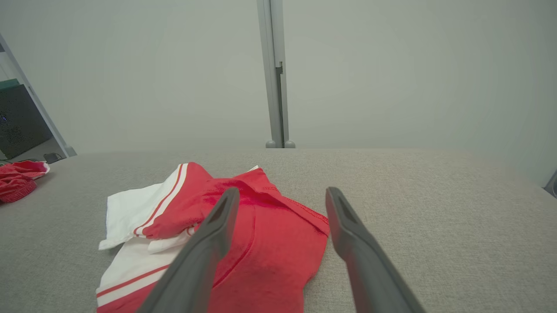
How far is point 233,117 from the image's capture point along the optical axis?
0.781 metres

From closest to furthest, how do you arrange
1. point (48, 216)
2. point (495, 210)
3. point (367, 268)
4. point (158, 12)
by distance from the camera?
point (367, 268)
point (495, 210)
point (48, 216)
point (158, 12)

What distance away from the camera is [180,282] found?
5.9 cm

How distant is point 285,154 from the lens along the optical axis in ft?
1.452

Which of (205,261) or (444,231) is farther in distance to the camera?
(444,231)

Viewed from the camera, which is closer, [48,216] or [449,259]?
[449,259]

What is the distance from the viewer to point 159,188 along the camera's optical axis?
328mm

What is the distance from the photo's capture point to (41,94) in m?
0.835

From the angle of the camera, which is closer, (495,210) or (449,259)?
(449,259)

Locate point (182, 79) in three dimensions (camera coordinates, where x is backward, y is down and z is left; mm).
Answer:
(-729, -326, 327)

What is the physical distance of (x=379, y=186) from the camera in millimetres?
326

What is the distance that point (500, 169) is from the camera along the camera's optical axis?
355 millimetres

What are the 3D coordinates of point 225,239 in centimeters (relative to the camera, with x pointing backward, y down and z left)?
(-8.1, 2.5, 2.0)

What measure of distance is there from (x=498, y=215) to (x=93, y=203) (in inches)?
23.14

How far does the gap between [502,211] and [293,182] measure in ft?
0.937

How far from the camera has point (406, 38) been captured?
570mm

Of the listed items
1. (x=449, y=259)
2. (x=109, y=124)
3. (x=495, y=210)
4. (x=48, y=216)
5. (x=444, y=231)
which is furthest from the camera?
(x=109, y=124)

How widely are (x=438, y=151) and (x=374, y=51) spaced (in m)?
0.354

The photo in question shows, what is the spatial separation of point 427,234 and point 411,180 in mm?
113

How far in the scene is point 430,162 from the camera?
1.258ft

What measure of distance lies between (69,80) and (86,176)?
0.659m

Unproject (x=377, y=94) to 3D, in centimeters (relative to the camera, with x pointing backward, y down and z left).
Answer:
(-66.0, -24.8, -30.9)

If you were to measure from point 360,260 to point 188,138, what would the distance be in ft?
2.945
